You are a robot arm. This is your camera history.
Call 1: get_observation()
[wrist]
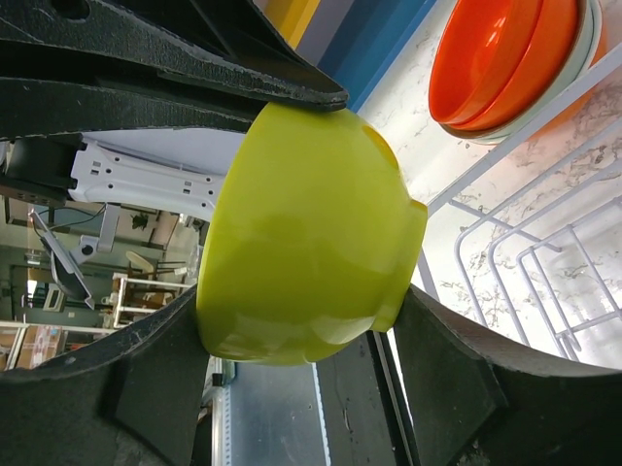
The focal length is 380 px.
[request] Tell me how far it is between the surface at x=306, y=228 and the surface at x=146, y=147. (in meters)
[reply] 0.462
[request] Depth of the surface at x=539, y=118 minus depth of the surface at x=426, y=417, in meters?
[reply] 0.091
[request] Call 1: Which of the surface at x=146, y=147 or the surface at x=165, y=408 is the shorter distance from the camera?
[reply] surface at x=165, y=408
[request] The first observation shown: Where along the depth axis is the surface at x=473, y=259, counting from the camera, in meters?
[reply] 0.343
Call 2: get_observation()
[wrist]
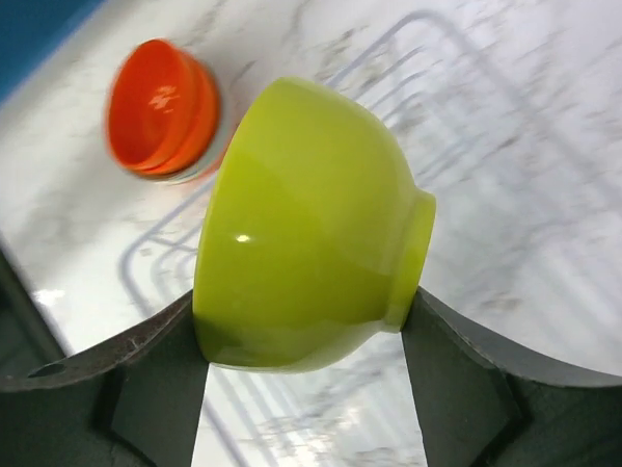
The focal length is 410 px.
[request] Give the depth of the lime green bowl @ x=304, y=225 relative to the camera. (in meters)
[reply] 0.106
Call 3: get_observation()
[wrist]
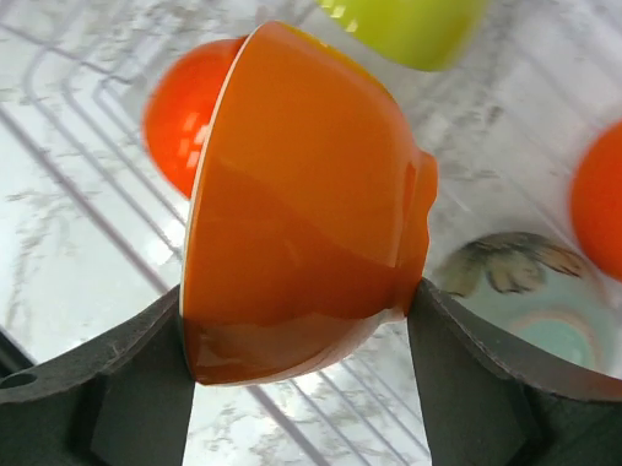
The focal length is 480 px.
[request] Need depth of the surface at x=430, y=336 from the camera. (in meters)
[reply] 0.119
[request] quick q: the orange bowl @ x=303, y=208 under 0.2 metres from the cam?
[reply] Yes
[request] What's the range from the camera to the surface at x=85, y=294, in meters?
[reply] 0.387
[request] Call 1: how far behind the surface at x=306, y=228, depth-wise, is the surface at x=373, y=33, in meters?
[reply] 0.455
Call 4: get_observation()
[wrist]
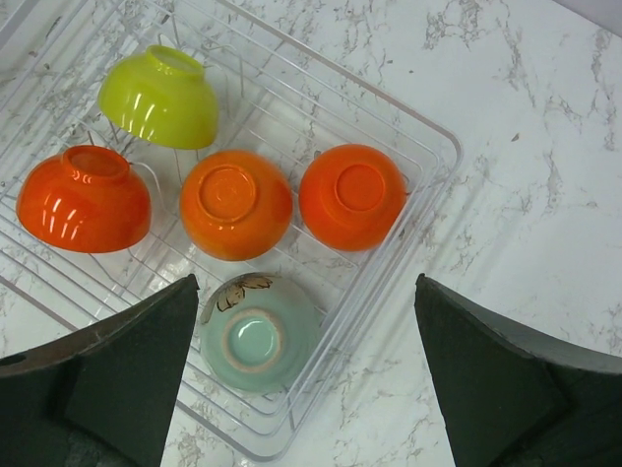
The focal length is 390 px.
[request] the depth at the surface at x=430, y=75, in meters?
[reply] 0.449
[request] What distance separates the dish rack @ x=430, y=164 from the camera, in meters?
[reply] 0.435
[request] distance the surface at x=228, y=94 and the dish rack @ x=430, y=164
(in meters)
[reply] 0.246
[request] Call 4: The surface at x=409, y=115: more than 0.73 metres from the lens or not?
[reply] No
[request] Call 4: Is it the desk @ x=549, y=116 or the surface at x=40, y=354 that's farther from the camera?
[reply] desk @ x=549, y=116
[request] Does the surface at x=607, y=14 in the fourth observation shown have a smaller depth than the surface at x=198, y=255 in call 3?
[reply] No
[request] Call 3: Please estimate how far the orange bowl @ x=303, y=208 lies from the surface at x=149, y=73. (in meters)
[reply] 0.301
